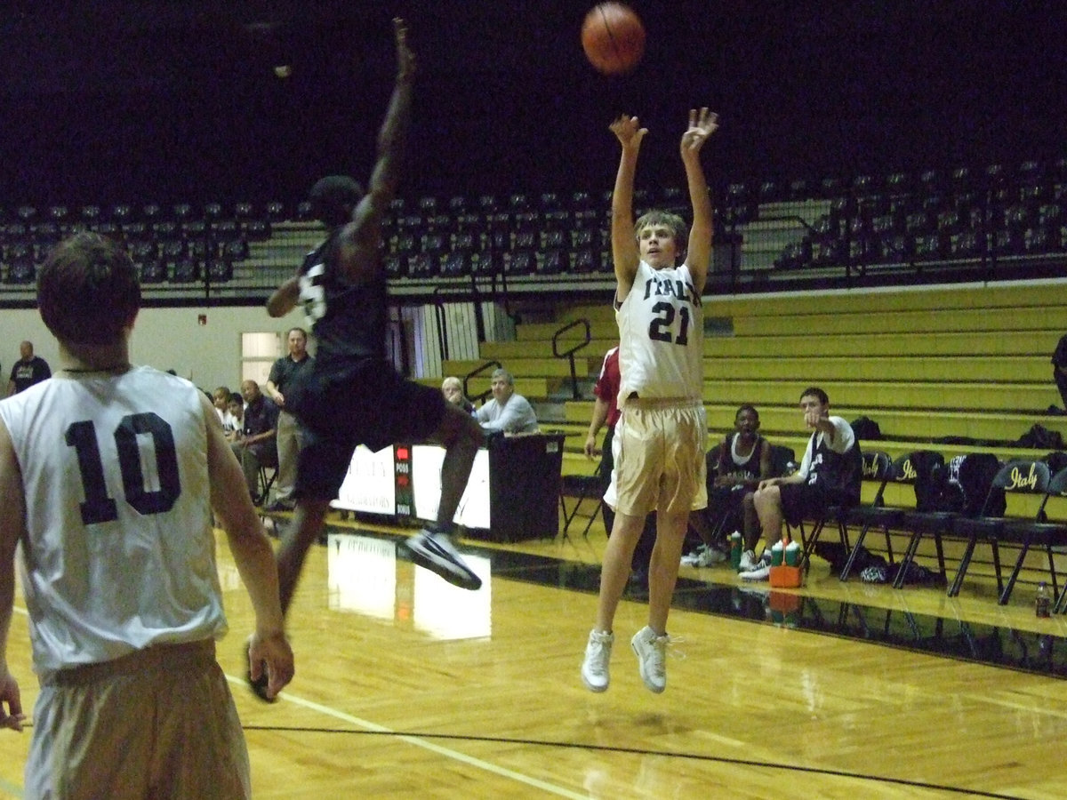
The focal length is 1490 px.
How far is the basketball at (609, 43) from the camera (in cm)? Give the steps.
Endpoints: (613, 2), (613, 75)
Physical span: about 29.5 cm
Span in pixels = 75 - 2 = 73 px
Depth = focal length * physical span / span in pixels = 1490 * 29.5 / 73 = 602.1 cm
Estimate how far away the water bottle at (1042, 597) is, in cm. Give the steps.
Endpoints: (1043, 581), (1043, 618)
Physical span: about 20.9 cm
Span in pixels = 618 - 581 = 37 px
Depth = focal length * physical span / span in pixels = 1490 * 20.9 / 37 = 841.6 cm
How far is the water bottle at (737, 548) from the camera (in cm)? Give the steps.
Endpoints: (735, 531), (737, 569)
Physical span: about 27.7 cm
Span in pixels = sqrt((737 - 735)^2 + (569 - 531)^2) = 38 px
Depth = focal length * physical span / span in pixels = 1490 * 27.7 / 38 = 1086.1 cm
